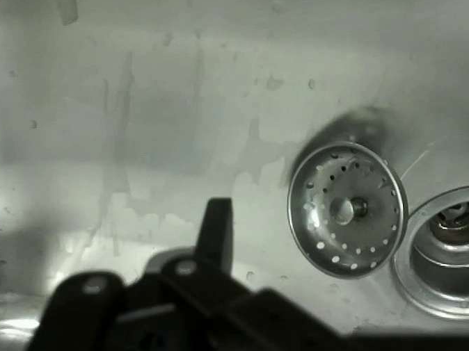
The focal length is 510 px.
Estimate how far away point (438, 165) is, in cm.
32.4
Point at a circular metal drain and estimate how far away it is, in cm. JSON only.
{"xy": [347, 207], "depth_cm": 31.9}
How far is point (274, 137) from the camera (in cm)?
32.2
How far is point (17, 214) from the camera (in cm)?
35.4
